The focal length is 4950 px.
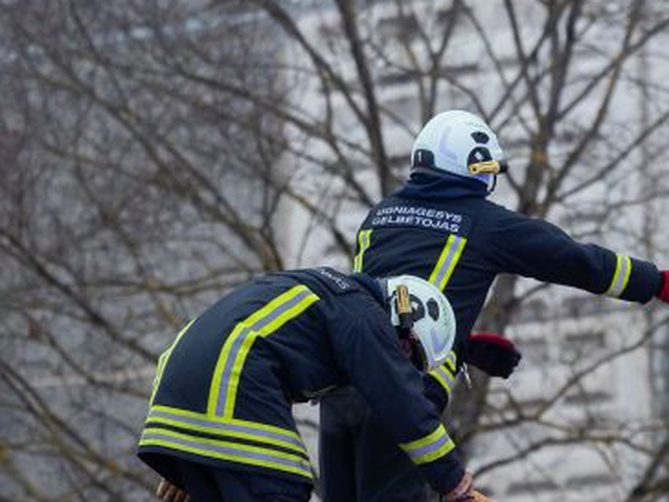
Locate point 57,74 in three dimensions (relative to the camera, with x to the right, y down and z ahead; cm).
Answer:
(-175, -112, 3147)

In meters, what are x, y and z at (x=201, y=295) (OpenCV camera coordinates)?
(-0.82, 0.27, 30.44)

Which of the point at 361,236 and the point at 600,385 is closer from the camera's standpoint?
the point at 361,236

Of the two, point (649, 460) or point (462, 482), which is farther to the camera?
point (649, 460)

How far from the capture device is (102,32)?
3079cm

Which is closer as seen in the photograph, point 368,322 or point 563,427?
point 368,322

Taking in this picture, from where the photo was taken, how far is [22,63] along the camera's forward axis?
102 ft

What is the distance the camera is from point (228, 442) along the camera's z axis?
14556mm

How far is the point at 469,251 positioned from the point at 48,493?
62.3 feet

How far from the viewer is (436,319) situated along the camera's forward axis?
49.5 feet

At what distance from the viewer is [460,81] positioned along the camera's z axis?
103 ft

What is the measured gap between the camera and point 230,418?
1456 centimetres

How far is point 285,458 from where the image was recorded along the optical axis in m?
14.6

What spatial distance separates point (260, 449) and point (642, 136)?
15.1 m

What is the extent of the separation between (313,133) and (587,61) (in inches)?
138

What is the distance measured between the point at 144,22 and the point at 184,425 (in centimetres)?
1616

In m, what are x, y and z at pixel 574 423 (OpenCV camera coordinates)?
(1.44, 1.04, 29.65)

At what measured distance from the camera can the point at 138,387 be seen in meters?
31.1

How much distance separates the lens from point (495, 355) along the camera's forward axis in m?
17.1

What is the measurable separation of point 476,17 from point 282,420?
17.2 m

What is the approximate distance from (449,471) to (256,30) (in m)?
17.0
